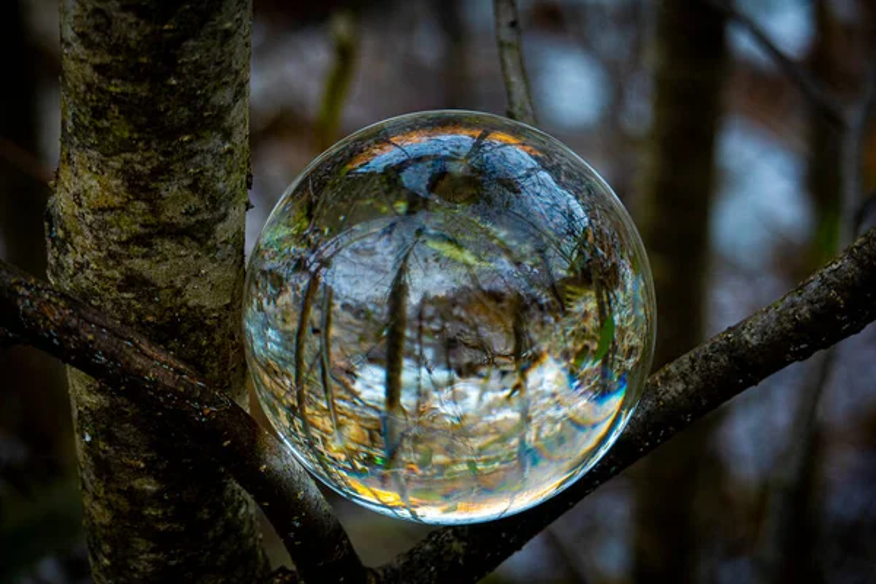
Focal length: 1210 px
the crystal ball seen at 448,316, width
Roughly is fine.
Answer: 8 centimetres.
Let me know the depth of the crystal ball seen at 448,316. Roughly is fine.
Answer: 23 centimetres.
